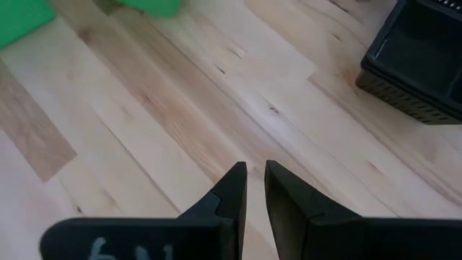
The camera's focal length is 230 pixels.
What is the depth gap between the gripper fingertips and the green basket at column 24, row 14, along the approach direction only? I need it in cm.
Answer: 21.8 centimetres
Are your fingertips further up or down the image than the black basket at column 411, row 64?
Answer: Down
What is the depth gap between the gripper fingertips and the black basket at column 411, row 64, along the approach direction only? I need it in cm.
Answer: 13.4 centimetres
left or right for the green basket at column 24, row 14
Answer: Left
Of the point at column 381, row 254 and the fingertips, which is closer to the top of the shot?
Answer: The fingertips
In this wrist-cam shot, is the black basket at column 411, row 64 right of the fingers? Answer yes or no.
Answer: Yes
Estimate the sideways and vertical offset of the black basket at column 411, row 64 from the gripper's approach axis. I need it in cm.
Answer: 16.1 centimetres to the right, 3.8 centimetres up
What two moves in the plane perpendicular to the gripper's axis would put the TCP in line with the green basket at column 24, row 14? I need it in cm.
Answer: 26.6 centimetres to the left, 9.0 centimetres up
